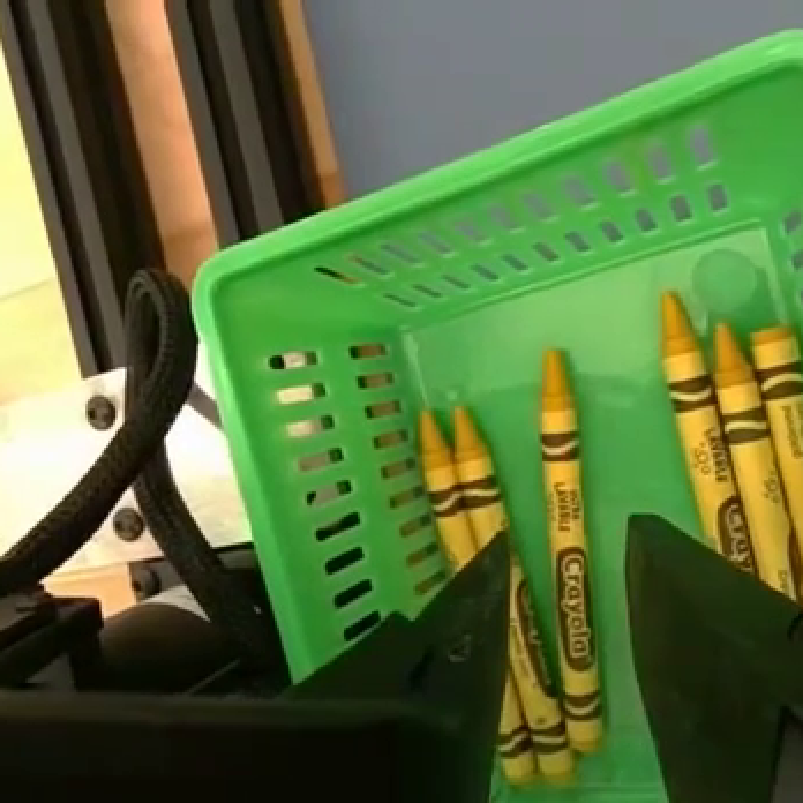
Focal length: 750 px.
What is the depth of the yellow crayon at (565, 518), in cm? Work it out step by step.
True size ≈ 9.1 cm
Edges: (552, 351), (585, 751)
Apparent size = sqrt((585 - 552)^2 + (751 - 351)^2) = 401 px
Depth = focal length * true size / apparent size = 750 * 9.1 / 401 = 17.0 cm
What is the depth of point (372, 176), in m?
0.19
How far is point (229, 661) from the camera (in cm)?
15.5
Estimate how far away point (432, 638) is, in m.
0.07
